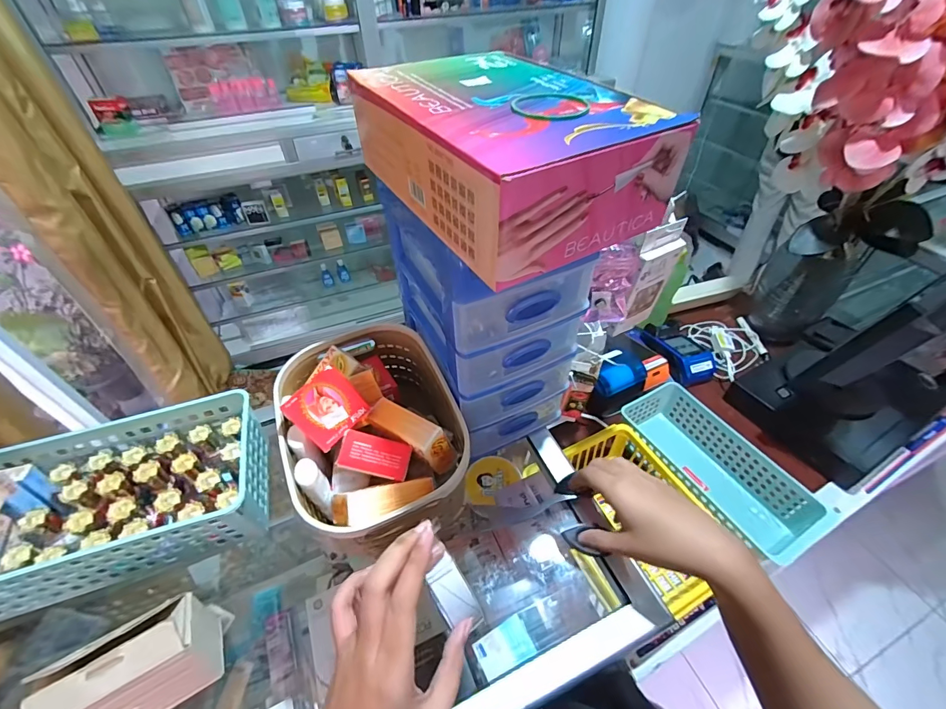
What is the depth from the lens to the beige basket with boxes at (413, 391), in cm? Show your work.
Edges: (373, 324), (373, 557)
Physical span parallel to the image plane ~ 23.1 cm
Apparent span = 557 - 324 = 233 px
Focal length ~ 400 px
Distance from the camera = focal length * physical span / apparent span = 400 * 23.1 / 233 = 39.7 cm
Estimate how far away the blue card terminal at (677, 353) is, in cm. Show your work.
Edges: (651, 326), (709, 381)
Physical span parallel to the image plane ~ 17.3 cm
Apparent span = sqrt((709 - 651)**2 + (381 - 326)**2) = 80 px
Distance from the camera = focal length * physical span / apparent span = 400 * 17.3 / 80 = 86.5 cm
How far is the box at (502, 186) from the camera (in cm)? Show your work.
Edges: (348, 77), (676, 188)
Physical span parallel to the image plane ~ 24.0 cm
Apparent span = sqrt((676 - 348)**2 + (188 - 77)**2) = 346 px
Distance from the camera = focal length * physical span / apparent span = 400 * 24.0 / 346 = 27.7 cm
